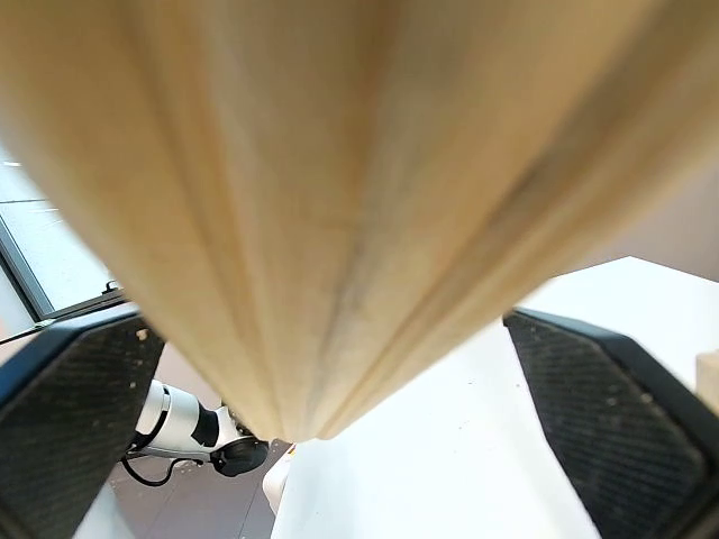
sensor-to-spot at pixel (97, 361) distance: 69 mm
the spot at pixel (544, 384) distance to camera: 81 mm
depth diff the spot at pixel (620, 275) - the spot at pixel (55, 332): 633 mm
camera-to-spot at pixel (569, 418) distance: 72 mm
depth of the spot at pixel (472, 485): 387 mm
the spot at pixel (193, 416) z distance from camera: 437 mm
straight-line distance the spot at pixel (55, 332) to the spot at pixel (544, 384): 105 mm
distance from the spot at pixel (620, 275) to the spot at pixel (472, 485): 572 mm
